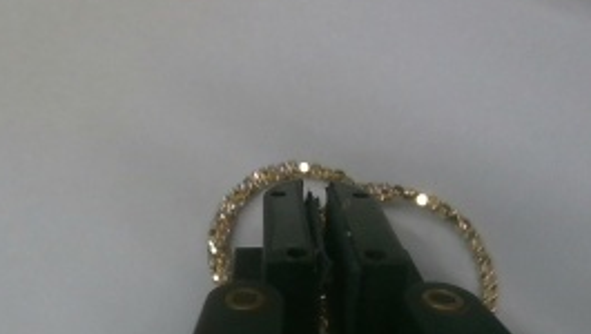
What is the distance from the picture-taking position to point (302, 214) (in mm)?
91

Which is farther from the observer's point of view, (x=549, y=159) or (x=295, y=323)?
(x=549, y=159)

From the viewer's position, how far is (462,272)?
11.3cm

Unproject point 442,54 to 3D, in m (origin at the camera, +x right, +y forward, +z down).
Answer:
(0.042, 0.145, -0.032)

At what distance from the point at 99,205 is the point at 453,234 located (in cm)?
9.2

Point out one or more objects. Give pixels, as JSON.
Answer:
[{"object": "thin gold bracelet", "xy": [241, 203]}]

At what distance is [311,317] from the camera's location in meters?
0.078

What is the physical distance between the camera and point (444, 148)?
13.0 centimetres

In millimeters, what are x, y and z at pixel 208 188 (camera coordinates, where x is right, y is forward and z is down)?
(-23, 128, 6)

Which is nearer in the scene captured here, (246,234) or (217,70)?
(246,234)

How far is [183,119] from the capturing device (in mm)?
140

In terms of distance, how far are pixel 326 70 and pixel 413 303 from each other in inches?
3.55

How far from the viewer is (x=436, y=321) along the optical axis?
0.065 meters

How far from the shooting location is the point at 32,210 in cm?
12.8

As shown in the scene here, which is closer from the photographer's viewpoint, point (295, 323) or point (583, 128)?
point (295, 323)

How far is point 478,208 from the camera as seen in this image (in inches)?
4.77

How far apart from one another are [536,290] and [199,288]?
0.078 metres

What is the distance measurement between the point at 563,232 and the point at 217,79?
0.100 m
